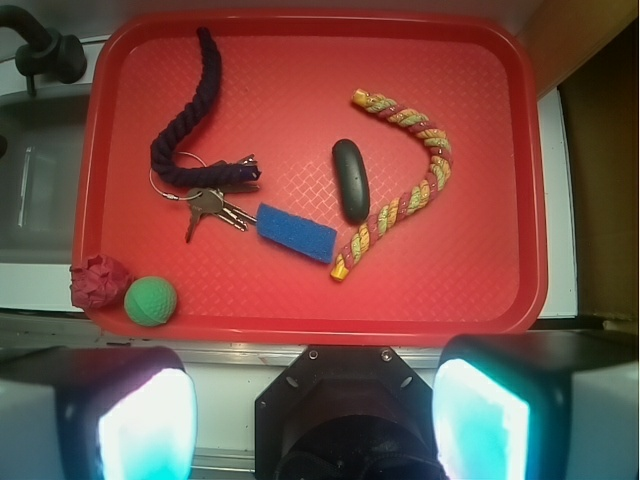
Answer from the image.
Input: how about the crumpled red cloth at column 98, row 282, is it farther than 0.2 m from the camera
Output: Yep
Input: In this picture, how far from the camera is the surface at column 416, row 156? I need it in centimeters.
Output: Around 30 cm.
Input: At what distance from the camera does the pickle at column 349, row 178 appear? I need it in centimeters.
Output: Approximately 28 cm.
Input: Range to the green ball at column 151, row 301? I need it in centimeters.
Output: I'd say 26 cm.
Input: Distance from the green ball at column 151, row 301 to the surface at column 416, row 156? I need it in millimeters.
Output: About 262 mm, straight-line.
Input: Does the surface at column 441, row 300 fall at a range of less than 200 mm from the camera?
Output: Nope
